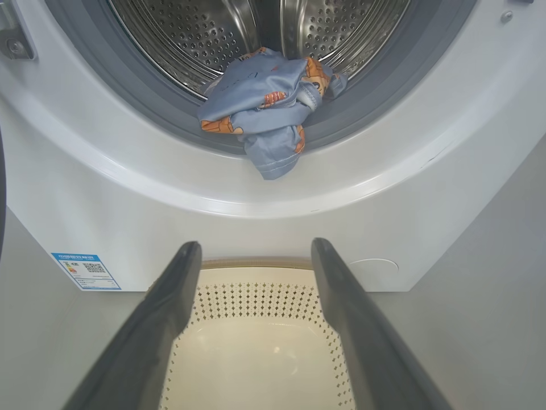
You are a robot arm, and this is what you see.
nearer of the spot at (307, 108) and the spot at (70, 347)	the spot at (307, 108)
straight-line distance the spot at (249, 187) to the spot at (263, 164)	7 centimeters
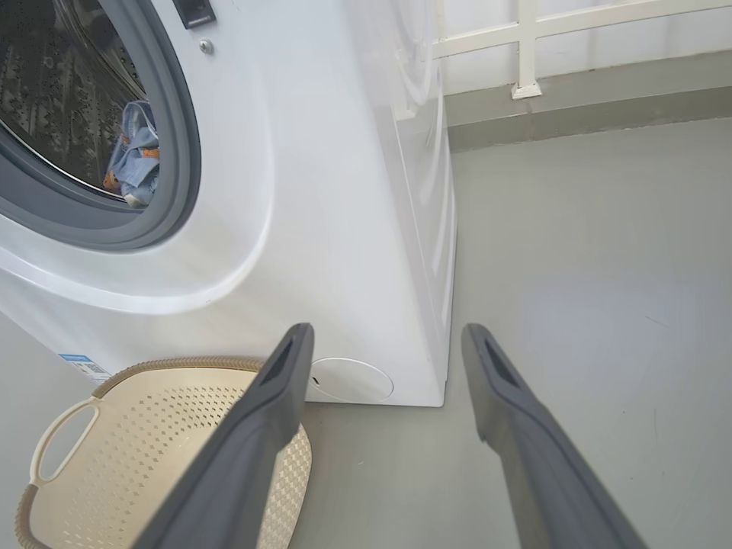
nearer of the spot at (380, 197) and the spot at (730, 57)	the spot at (380, 197)
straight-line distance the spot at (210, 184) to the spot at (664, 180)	81 centimeters
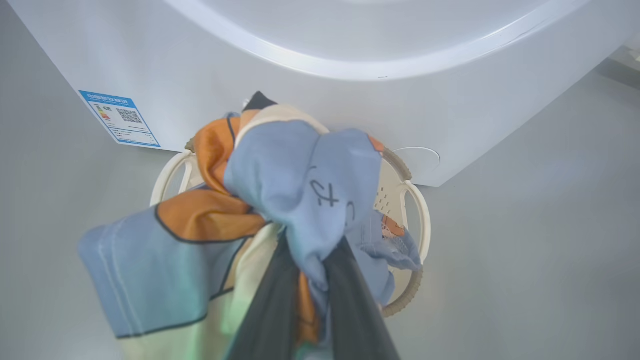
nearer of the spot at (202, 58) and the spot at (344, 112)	the spot at (202, 58)
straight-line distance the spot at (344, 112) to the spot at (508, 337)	45 centimeters
